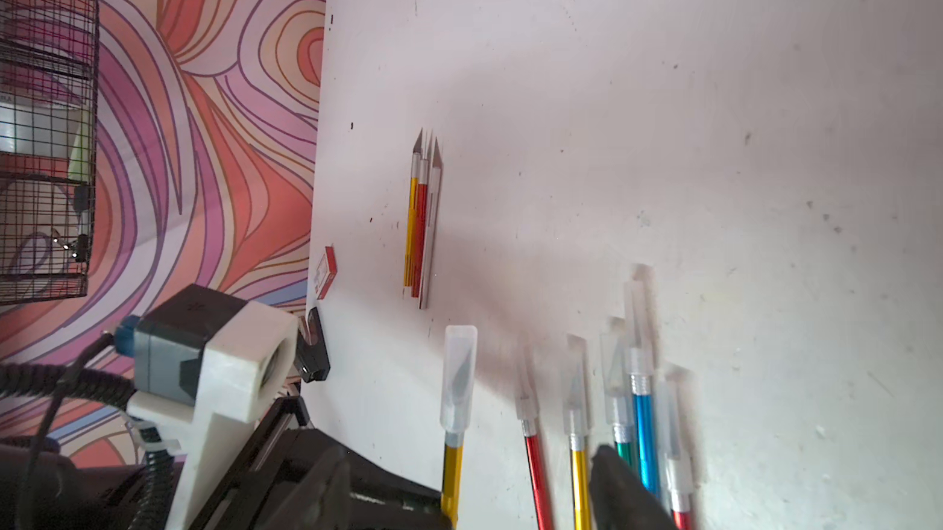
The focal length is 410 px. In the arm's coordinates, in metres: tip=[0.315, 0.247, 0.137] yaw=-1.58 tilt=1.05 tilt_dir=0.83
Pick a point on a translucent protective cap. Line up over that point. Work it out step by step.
Translucent protective cap: at (462, 333)
Going straight down, the gripper lands at: (711, 400)
Error right in the picture ≈ -0.056 m
Error up in the picture ≈ 0.025 m
Picture right, in the arm's axes = (cos(yaw), sin(yaw)) = (cos(-1.58), sin(-1.58)) = (-0.009, -1.000)
Picture up, in the arm's axes = (-sin(yaw), cos(yaw)) = (1.000, -0.009)
Move = error right * picture right + error up * picture up = -0.056 * (-0.009, -1.000) + 0.025 * (1.000, -0.009) = (0.026, 0.056) m
Target = tip + move = (0.315, 0.247) + (0.026, 0.056) = (0.341, 0.303) m
Distance to move = sqrt(0.026^2 + 0.056^2) = 0.062 m
Lined up before moving (within 0.02 m)? 0.062 >= 0.02, so no
